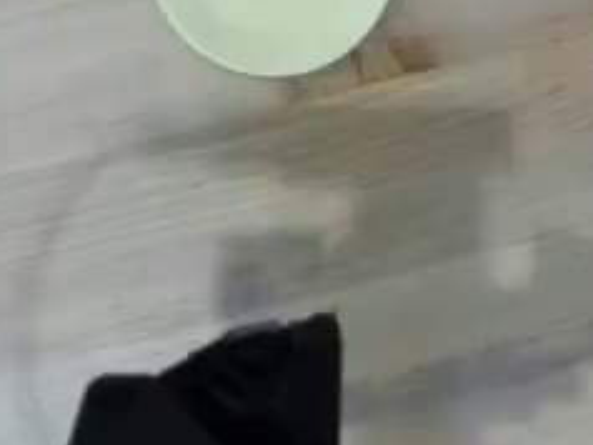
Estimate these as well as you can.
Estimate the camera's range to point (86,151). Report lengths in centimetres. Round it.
About 44cm

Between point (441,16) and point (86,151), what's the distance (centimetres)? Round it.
About 18cm

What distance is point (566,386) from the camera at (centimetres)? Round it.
About 44cm

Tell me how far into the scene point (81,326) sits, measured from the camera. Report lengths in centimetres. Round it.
About 44cm

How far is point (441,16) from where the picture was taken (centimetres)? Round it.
About 44cm

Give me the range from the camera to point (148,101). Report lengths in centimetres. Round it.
About 44cm

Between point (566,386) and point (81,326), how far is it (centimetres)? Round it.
About 24cm

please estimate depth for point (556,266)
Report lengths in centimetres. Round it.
About 44cm

